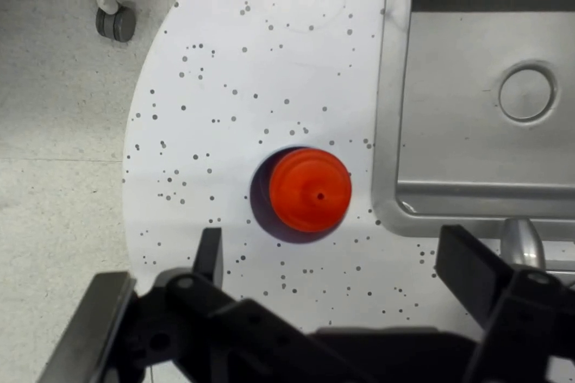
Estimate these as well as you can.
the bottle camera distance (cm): 15.5
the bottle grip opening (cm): 3.3
